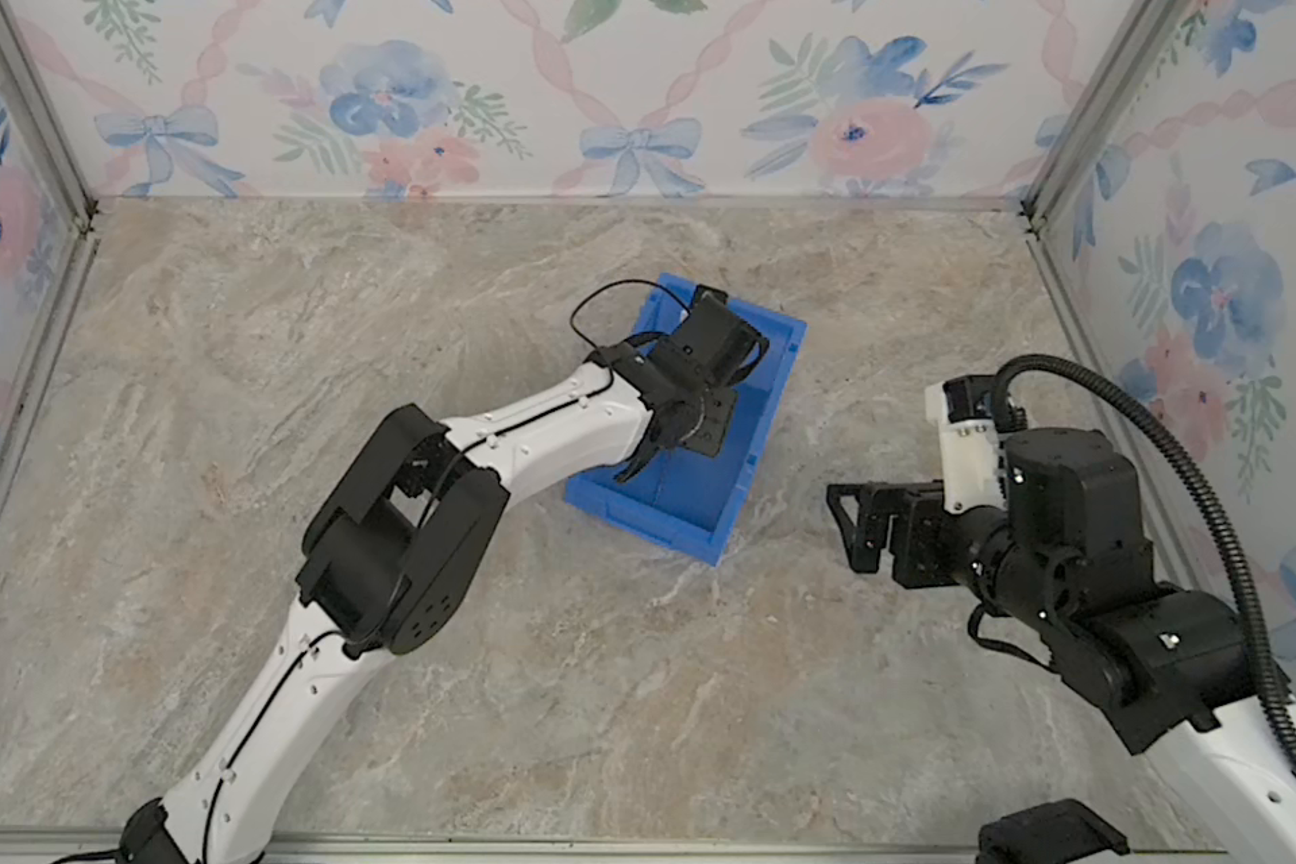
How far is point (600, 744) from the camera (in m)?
0.841
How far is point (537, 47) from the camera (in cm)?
109.9
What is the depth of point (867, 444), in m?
1.024
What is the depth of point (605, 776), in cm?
82.3
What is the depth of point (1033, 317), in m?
1.123
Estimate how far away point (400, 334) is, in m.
1.105
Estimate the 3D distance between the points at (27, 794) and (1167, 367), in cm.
114.6
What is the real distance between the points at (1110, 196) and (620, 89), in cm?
56.8
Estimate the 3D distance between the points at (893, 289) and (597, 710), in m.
0.593
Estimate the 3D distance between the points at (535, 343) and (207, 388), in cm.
35.3
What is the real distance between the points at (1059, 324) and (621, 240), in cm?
49.2
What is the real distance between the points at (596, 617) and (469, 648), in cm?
11.7
